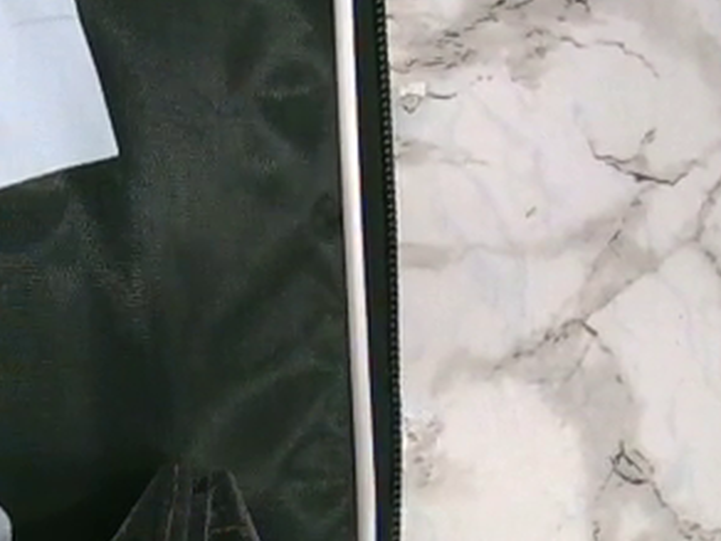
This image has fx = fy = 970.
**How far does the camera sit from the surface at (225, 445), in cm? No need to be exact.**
The camera is 16cm from the surface at (225, 445).

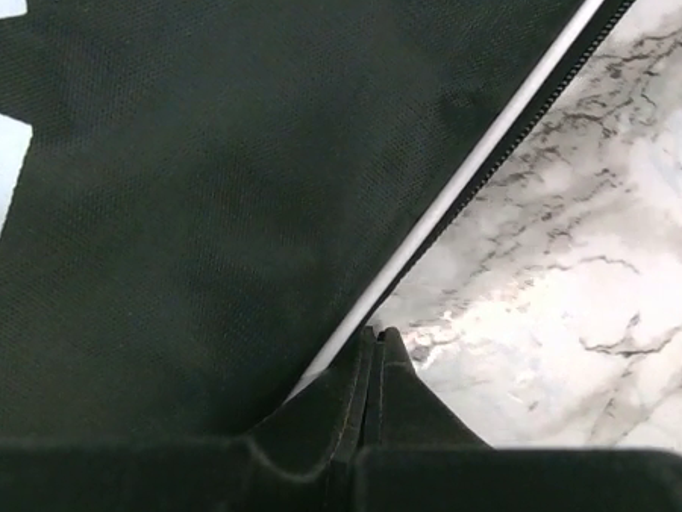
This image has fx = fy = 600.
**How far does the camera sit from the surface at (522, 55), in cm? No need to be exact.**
The camera is 16cm from the surface at (522, 55).

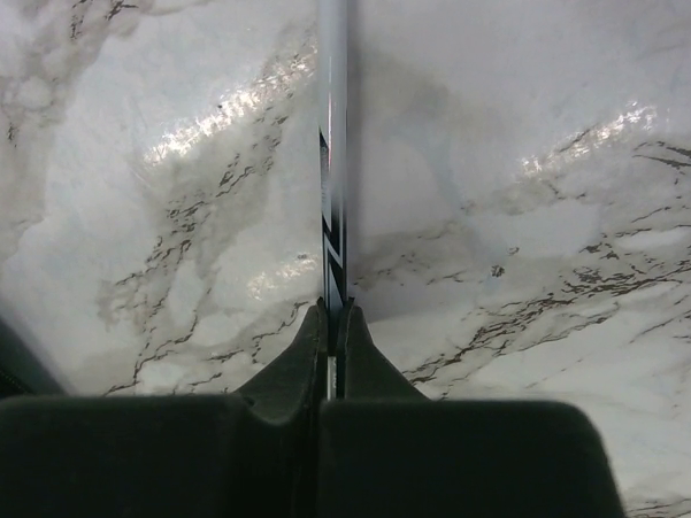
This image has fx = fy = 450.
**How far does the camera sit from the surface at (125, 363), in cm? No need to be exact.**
The camera is 18cm from the surface at (125, 363).

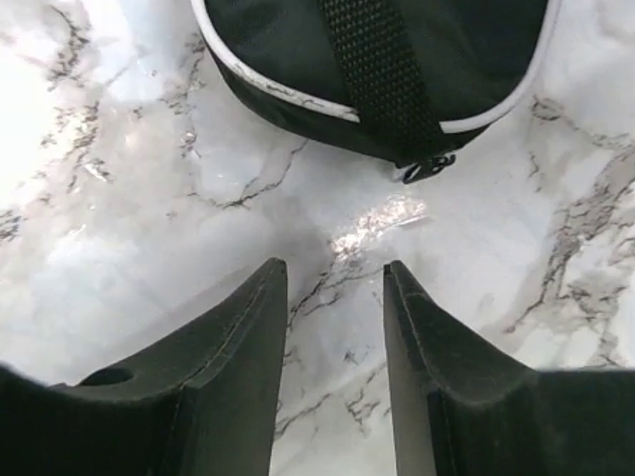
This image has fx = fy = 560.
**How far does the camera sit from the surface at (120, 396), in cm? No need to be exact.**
The camera is 6cm from the surface at (120, 396).

